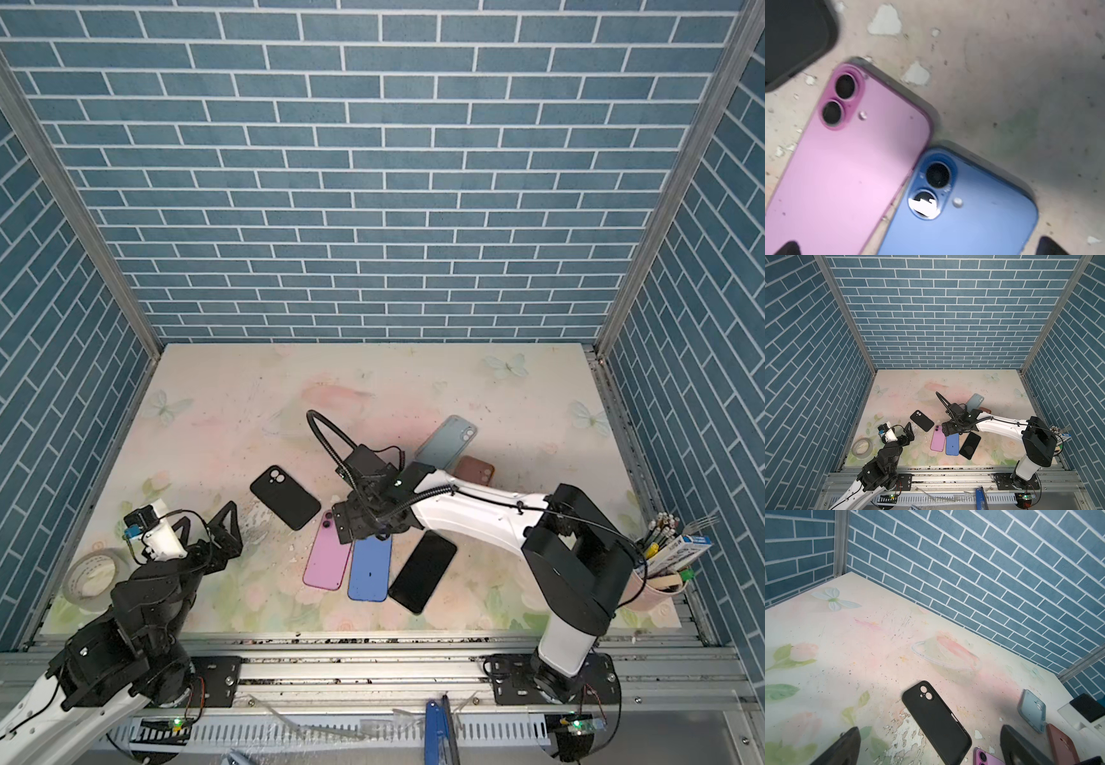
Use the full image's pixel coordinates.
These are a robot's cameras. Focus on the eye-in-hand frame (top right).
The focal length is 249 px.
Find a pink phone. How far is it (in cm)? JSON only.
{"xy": [841, 184], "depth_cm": 16.4}
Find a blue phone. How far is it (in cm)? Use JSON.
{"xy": [949, 246], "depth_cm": 14.6}
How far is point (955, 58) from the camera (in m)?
0.143
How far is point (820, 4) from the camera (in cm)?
15.3
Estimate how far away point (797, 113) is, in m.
0.171
